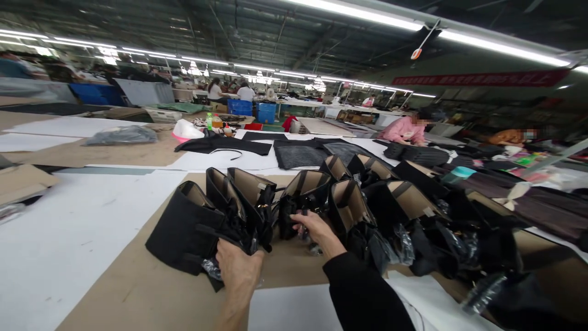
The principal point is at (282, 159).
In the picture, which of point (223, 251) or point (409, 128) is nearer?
point (223, 251)

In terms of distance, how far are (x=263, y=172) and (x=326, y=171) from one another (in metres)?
0.39

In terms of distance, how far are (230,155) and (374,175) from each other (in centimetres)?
85.2

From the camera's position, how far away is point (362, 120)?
23.869 ft

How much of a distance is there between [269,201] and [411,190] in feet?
1.80

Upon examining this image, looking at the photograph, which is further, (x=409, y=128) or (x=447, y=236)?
(x=409, y=128)

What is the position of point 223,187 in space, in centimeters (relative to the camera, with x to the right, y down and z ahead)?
(-19.7, 12.2, 47.5)

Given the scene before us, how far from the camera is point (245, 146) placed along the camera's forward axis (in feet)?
3.71

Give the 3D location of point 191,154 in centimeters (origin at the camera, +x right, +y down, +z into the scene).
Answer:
(-59.5, -4.2, 93.6)

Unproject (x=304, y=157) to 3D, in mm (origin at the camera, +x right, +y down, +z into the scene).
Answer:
(164, -22, 1052)

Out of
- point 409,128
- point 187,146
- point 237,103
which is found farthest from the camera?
point 237,103

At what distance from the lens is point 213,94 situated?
4.28m

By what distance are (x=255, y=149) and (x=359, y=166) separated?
725mm

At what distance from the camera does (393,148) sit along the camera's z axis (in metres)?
1.30

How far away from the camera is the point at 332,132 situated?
183.2 cm

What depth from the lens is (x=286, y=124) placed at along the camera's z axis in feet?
8.38

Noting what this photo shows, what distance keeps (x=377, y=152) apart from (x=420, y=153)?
361 millimetres

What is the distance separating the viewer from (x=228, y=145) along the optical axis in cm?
111.6

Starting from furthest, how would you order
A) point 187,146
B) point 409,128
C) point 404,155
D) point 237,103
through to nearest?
1. point 237,103
2. point 409,128
3. point 404,155
4. point 187,146

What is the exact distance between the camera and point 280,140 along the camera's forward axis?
134.4 centimetres

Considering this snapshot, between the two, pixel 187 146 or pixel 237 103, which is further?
pixel 237 103

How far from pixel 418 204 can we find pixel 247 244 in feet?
1.99

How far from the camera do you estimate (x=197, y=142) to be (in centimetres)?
100.6
